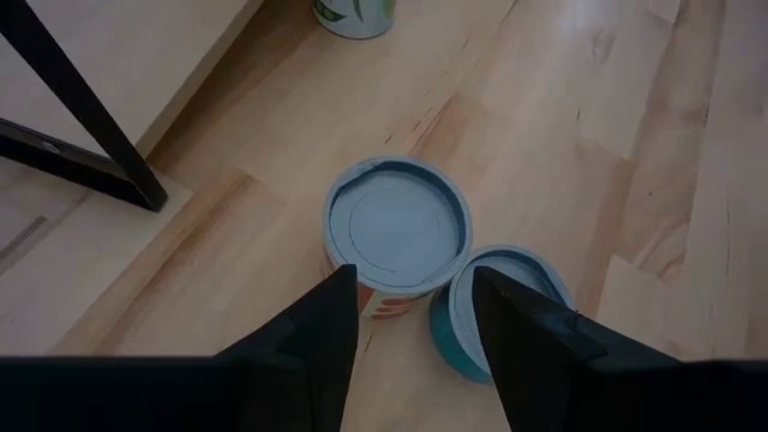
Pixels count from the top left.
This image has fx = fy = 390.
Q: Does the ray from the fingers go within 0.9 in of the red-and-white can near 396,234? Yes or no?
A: Yes.
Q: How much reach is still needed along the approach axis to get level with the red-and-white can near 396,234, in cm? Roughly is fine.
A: 6 cm.
